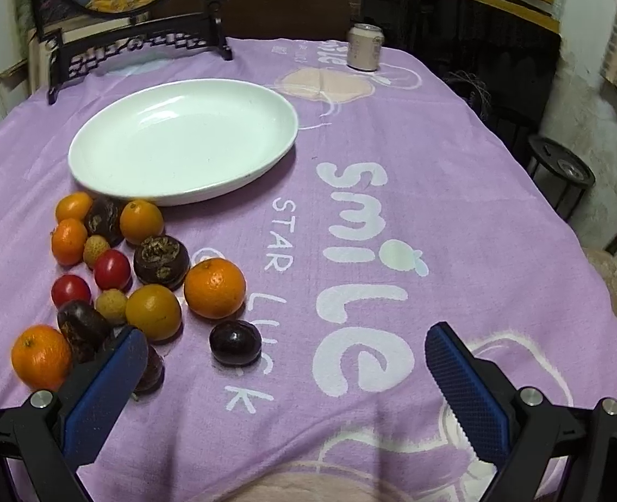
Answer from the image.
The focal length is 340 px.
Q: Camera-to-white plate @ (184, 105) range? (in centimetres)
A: 39.7 cm.
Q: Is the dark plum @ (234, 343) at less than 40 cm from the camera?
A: Yes.
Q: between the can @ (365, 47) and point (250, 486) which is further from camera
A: The can @ (365, 47).
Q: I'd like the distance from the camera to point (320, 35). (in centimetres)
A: 112.3 cm.
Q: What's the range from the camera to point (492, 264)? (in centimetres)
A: 26.3 cm.
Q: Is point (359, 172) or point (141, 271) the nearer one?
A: Point (141, 271).
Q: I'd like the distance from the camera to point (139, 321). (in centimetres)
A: 18.4 cm.
